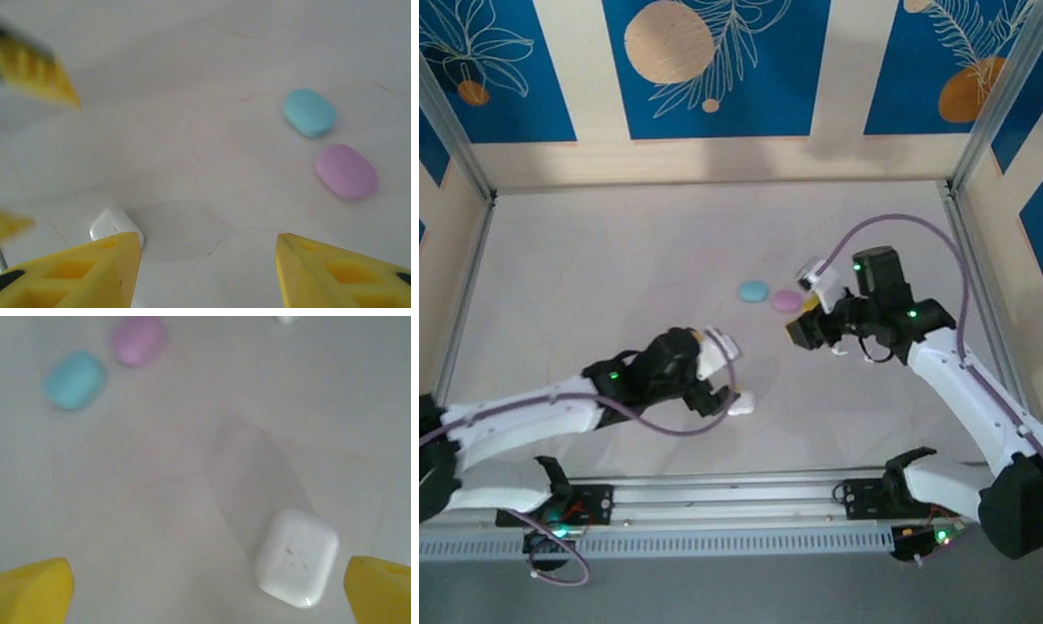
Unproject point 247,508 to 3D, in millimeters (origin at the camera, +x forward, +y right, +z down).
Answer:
(217, 32, 30)

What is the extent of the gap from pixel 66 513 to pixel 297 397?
22.3 cm

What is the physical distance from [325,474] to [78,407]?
23.2 cm

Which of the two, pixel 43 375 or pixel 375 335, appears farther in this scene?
pixel 43 375

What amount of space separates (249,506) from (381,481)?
0.099m

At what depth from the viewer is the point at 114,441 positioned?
25.8 cm

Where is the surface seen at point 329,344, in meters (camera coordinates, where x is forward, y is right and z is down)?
(0.260, 0.115, -0.117)

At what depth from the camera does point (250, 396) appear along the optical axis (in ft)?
0.829

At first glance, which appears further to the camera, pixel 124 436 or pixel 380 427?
pixel 124 436

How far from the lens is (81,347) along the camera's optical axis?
0.311m

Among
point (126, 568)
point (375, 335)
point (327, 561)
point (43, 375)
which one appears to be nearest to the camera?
point (327, 561)

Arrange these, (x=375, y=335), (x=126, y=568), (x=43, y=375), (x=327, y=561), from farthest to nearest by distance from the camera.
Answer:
1. (x=43, y=375)
2. (x=375, y=335)
3. (x=126, y=568)
4. (x=327, y=561)

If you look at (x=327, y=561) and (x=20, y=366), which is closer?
(x=327, y=561)

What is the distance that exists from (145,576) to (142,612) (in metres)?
0.024

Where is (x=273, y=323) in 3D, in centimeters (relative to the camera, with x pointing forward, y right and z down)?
(28.0, 6.9, -14.7)

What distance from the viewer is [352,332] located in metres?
0.261

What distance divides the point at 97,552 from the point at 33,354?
0.818 feet

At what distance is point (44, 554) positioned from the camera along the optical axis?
0.751 feet

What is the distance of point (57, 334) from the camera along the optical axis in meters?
0.326

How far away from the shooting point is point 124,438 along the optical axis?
25.8cm

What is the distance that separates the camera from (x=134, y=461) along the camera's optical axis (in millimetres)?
247

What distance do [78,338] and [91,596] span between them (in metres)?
0.276

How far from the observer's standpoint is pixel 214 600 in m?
0.197
